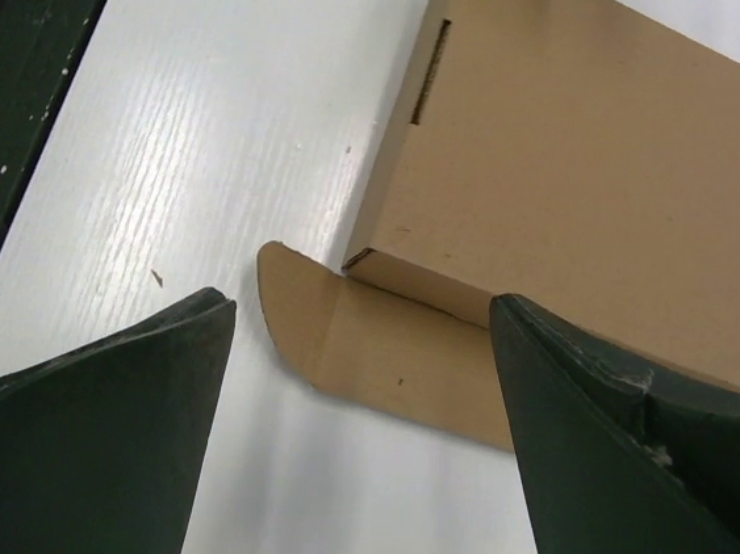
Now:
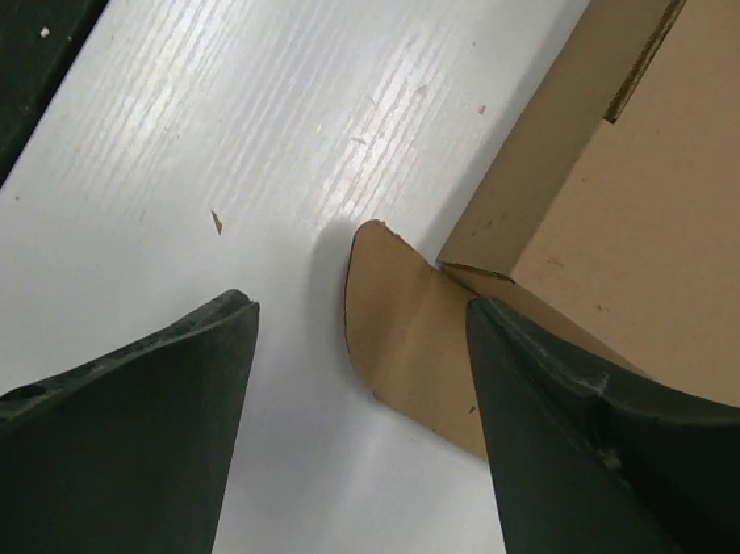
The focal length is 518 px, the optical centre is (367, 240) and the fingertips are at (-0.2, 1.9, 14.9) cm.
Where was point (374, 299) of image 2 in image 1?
[291, 305]
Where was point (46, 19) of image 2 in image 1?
[4, 158]
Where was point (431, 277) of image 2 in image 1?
[339, 282]
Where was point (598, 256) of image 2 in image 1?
[436, 218]
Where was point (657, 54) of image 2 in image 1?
[437, 72]
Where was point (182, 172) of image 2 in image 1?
[124, 247]
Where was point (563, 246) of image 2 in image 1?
[405, 217]
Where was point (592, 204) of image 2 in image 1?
[419, 182]
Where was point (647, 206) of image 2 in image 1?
[463, 176]
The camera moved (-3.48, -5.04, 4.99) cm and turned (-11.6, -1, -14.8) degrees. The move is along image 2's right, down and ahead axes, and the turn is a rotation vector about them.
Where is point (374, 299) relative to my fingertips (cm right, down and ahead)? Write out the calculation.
Same point in image 1: (291, 305)
Lens distortion: small
Corrected for the turn = (291, 305) rotated by (11.6, 1, 14.8) degrees = (300, 180)
Parallax in y = 180 - 299 = -119 px
Pixels from centre = 180 - 240 = -60 px
Depth = (focal length * move down - pixels from centre * move ahead) / parallax = (518 * (-5.04) - (-60) * 4.99) / (-119) = (-2610.72 - (-299.4)) / (-119) = -2311.32 / (-119) = 19.4 cm
Right of the camera = (x - centre x) * depth / focal length = (374 - 367) * 19.4 / 518 = 0.3 cm
Down from the camera = (y - centre y) * depth / focal length = (299 - 240) * 19.4 / 518 = 2.2 cm
Offset = (right, down, depth) - fingertips = (0.3, 2.2, 19.4) - (-0.2, 1.9, 14.9) = (0.5, 0.3, 4.5) cm
Would the fingertips close on that exact spot? no
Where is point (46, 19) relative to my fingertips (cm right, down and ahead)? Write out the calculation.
Same point in image 1: (4, 158)
Lens distortion: small
Corrected for the turn = (4, 158) rotated by (11.6, 1, 14.8) degrees = (40, -49)
Parallax in y = -49 - 19 = -68 px
Pixels from centre = -49 - 240 = -289 px
Depth = (focal length * move down - pixels from centre * move ahead) / parallax = (518 * (-5.04) - (-289) * 4.99) / (-68) = (-2610.72 - (-1442.11)) / (-68) = -1168.61 / (-68) = 17.2 cm
Right of the camera: about -10.8 cm
Down from the camera: about -7.5 cm
Offset = (right, down, depth) - fingertips = (-10.8, -7.5, 17.2) - (-0.2, 1.9, 14.9) = (-10.6, -9.4, 2.3) cm
Would the fingertips close on that exact spot? no
